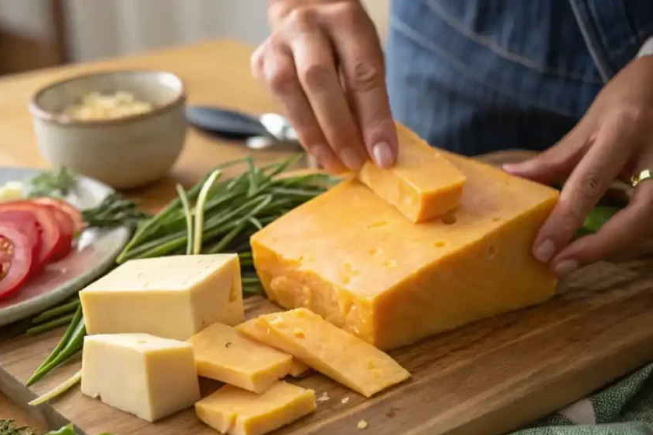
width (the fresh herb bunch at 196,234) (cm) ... 8.0
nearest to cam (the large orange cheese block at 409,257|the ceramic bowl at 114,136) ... large orange cheese block
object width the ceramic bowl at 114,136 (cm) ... 11.6
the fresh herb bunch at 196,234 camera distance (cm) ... 94.6
